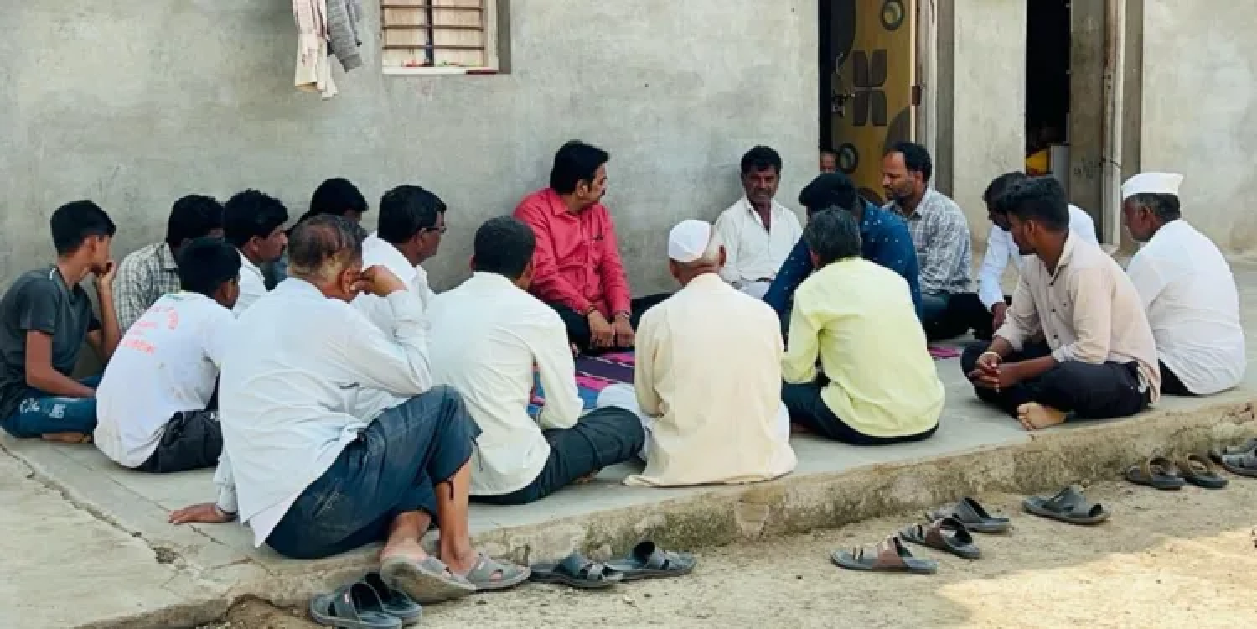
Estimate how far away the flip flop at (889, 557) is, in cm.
513.7
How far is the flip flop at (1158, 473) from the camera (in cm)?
644.9
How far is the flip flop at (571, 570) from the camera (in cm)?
489.5
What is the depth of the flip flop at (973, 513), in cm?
569.9
